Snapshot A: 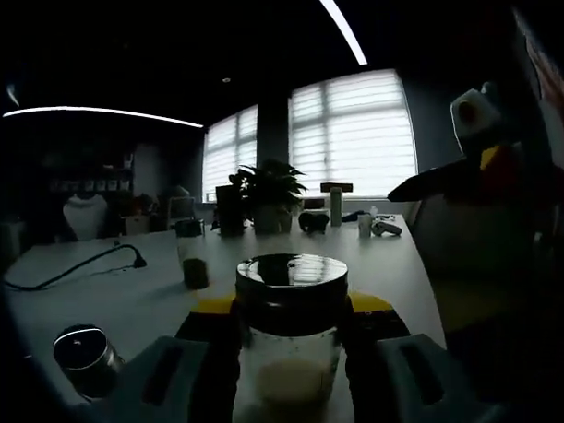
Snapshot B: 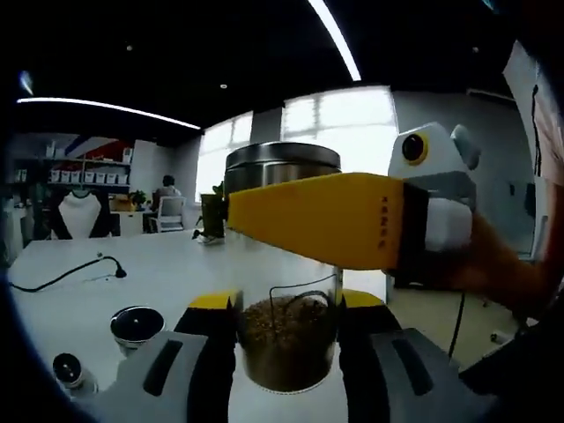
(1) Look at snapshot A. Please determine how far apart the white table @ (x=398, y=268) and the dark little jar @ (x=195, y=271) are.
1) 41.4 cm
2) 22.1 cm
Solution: 1) 41.4 cm
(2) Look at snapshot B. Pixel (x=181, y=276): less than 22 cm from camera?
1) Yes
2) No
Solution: 2) No
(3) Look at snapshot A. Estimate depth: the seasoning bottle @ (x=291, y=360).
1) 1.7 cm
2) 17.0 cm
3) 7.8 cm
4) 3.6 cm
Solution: 3) 7.8 cm
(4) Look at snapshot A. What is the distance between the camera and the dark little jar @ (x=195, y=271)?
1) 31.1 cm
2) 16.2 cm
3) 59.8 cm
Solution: 1) 31.1 cm
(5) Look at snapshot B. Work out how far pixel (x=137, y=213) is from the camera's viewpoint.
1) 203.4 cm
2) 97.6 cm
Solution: 1) 203.4 cm
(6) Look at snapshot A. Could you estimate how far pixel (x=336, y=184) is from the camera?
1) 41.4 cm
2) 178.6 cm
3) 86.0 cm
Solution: 2) 178.6 cm
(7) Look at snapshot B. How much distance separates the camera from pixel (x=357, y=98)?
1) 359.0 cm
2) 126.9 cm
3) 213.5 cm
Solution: 3) 213.5 cm
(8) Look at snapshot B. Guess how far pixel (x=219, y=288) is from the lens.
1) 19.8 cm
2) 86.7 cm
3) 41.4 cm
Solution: 3) 41.4 cm
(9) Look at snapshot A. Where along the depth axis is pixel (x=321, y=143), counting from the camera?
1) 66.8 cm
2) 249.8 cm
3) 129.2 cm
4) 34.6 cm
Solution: 2) 249.8 cm
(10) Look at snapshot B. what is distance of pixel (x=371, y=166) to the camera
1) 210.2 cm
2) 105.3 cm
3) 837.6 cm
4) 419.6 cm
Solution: 1) 210.2 cm
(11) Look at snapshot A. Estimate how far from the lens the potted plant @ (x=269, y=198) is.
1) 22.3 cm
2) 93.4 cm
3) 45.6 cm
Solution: 2) 93.4 cm
